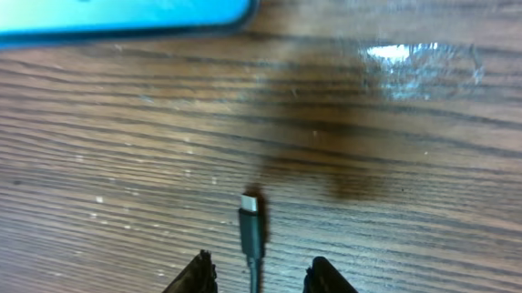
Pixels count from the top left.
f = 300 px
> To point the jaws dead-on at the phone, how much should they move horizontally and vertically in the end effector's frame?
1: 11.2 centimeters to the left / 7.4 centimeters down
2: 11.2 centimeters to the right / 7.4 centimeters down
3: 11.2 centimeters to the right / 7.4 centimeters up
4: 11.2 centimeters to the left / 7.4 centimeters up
4: 11.2 centimeters to the left / 7.4 centimeters up
